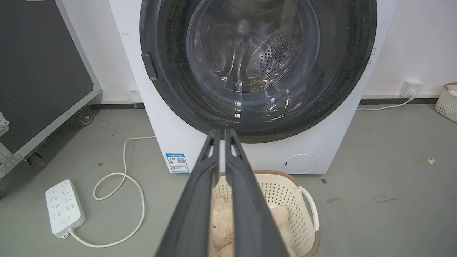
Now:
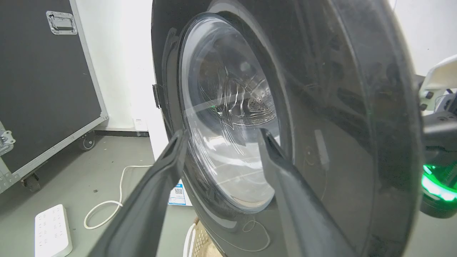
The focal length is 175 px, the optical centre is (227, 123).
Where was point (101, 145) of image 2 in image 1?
[99, 119]
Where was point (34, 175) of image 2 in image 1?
[36, 154]
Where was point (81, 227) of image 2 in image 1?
[91, 198]
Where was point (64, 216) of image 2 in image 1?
[72, 190]
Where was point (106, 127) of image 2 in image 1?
[101, 101]
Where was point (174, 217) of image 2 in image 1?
[179, 184]
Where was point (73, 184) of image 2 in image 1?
[77, 159]
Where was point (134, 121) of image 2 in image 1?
[128, 92]
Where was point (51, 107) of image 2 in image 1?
[40, 83]
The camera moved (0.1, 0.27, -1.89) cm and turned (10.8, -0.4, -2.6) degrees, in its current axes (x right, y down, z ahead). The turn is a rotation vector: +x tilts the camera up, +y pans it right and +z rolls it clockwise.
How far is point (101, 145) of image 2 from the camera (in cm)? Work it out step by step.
Match in image 1: (99, 119)
Lens distortion: small
With the camera's turn undone = (99, 119) rotated by (-10.8, 0.4, 2.6) degrees = (99, 146)
Disparity in x = 99 - 101 = -2 px, too small to triangulate
Estimated depth: about 112.2 cm
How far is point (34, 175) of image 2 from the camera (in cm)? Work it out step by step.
Match in image 1: (36, 154)
Lens distortion: too large to triangulate
Estimated depth: about 74.7 cm
